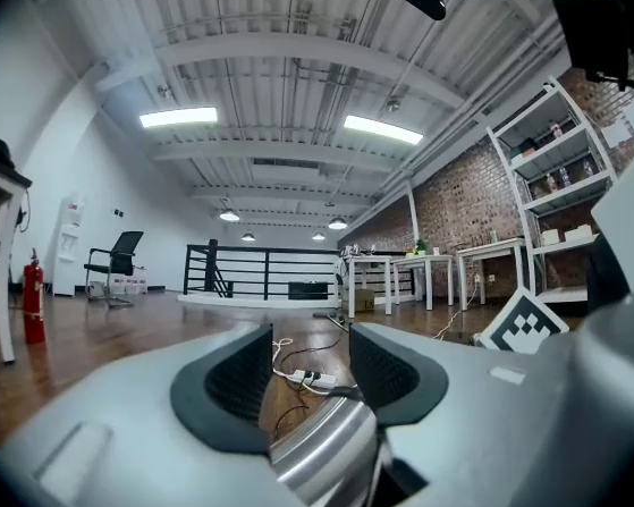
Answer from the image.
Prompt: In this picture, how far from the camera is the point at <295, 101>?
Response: About 2.01m.

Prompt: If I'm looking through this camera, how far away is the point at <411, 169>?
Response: I'd estimate 3.04m.

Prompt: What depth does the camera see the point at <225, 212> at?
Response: Maybe 3.97m.

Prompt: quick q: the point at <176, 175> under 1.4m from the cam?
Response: No.

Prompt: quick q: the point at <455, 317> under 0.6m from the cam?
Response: No.

